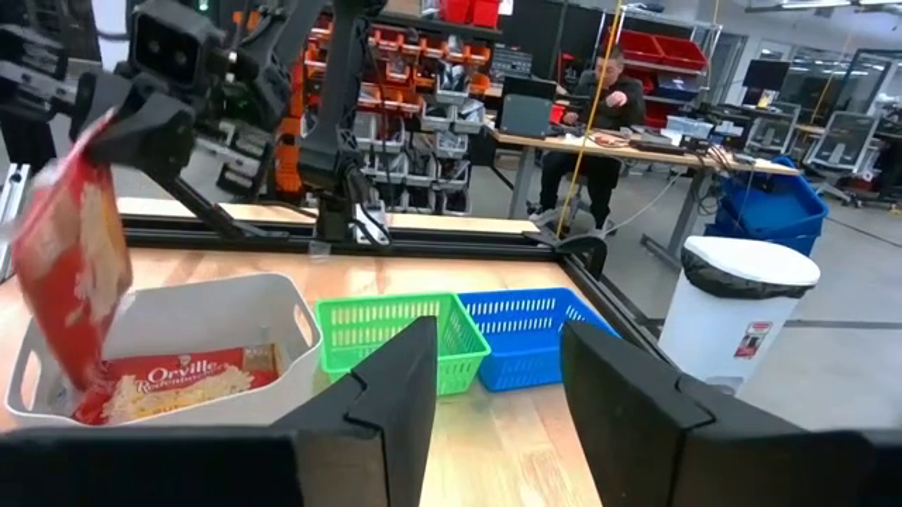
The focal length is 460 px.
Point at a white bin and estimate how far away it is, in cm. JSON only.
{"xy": [747, 276], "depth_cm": 146.8}
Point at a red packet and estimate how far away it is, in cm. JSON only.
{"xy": [71, 254], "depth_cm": 25.7}
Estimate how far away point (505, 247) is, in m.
0.749
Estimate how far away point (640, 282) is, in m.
2.760
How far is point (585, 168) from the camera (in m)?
2.784
